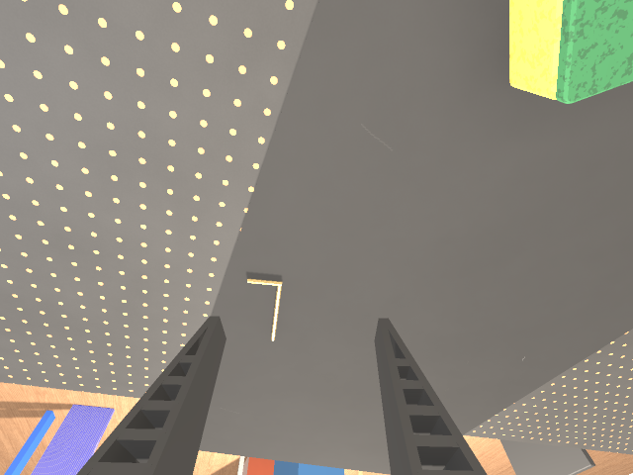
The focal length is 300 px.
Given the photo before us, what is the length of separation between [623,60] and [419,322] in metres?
0.19

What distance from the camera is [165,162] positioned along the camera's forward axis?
16.3 cm

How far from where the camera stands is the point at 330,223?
188 millimetres

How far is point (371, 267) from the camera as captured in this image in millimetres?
211

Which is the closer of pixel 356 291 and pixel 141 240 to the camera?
pixel 141 240

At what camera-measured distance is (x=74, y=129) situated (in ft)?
0.50

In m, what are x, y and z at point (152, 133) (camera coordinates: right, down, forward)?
(-0.084, -0.053, 0.154)

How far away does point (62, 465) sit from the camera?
6.010ft

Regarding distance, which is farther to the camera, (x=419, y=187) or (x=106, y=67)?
(x=419, y=187)

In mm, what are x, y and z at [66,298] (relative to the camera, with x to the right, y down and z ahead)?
(-183, 45, 221)

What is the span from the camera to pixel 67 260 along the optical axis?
20.0cm

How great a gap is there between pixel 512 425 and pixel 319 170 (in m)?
0.41

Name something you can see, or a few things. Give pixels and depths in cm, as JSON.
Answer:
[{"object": "hex key", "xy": [276, 303], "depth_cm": 22.5}]

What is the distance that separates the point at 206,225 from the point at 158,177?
0.123 feet

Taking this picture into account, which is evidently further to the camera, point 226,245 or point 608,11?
point 226,245

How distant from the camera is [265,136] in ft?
0.51

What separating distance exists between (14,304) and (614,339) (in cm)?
49.4

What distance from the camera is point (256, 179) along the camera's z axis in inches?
6.71
